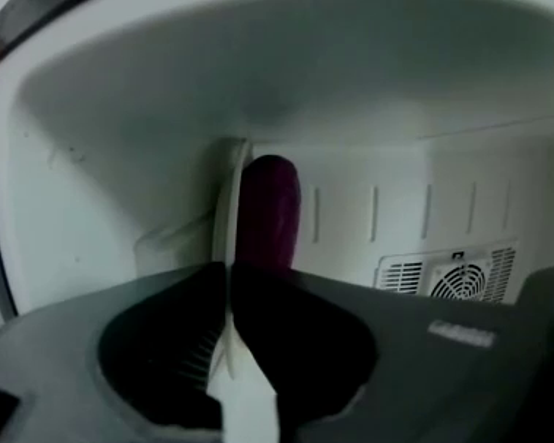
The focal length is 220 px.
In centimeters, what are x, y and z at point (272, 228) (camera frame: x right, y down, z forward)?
(-0.3, 0.5, 15.5)

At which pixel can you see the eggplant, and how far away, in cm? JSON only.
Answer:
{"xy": [271, 209], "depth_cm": 15.3}

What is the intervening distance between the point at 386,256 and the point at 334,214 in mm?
80

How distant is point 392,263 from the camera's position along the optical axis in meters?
0.257

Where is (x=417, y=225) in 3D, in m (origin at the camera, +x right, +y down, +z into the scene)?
(0.155, 0.011, 0.241)

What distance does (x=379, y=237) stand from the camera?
0.814 ft

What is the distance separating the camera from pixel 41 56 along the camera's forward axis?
1.8cm

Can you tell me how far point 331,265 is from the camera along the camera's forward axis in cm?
26.1

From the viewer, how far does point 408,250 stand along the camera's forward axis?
0.822 feet

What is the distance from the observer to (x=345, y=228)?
0.812 feet

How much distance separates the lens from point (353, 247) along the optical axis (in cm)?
25.4

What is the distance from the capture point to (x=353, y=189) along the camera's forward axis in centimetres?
23.4
